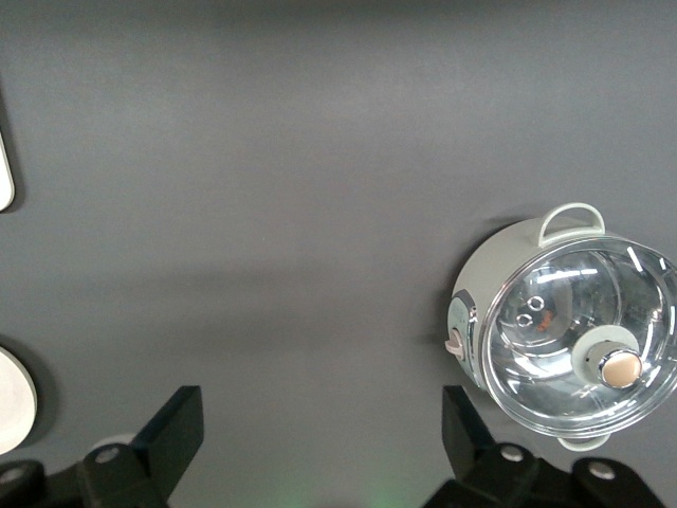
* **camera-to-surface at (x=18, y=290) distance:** 56.6 centimeters
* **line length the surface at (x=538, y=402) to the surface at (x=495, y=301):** 14.2 centimeters
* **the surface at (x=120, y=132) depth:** 51.7 centimeters
